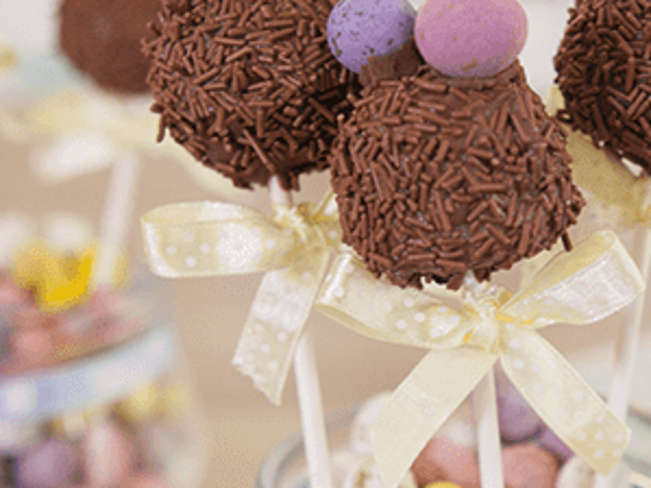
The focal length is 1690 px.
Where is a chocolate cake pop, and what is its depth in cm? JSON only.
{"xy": [447, 140], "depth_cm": 25.1}
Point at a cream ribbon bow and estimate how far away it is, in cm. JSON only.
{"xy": [488, 345], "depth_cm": 27.7}
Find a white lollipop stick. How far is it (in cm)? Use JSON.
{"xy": [314, 421], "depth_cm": 29.5}
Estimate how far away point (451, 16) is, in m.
0.24
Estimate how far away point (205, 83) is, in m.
0.27
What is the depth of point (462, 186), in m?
0.25
